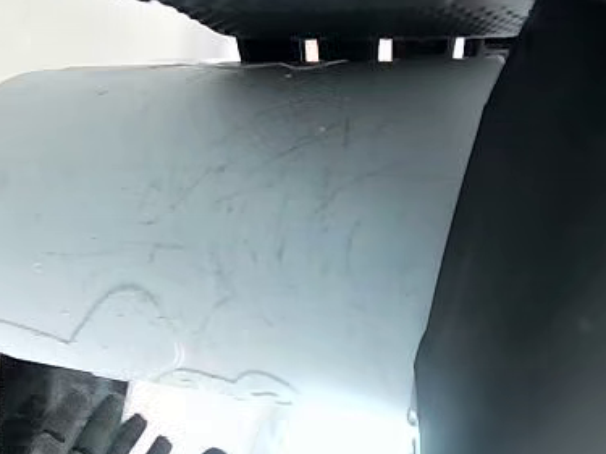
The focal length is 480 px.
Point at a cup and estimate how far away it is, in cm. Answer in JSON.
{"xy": [214, 217], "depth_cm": 7.6}
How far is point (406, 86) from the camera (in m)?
0.077
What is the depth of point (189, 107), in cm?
8.3
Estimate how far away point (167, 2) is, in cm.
6.8
